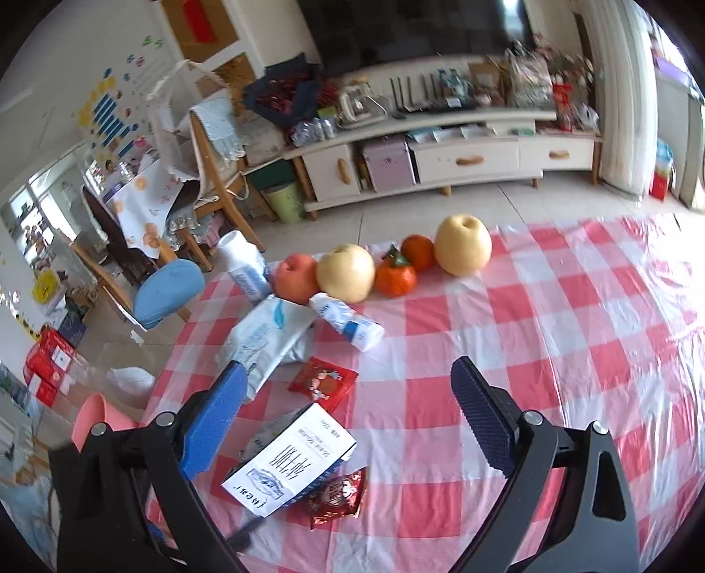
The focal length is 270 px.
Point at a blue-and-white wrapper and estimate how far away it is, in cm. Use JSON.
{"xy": [363, 333], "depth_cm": 29.1}
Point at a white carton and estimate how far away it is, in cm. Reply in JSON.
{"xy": [307, 452], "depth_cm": 20.9}
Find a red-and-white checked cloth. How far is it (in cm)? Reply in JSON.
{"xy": [564, 295], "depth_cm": 26.9}
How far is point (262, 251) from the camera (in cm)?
150.5
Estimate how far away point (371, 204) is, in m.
1.49
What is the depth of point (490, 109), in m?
0.99
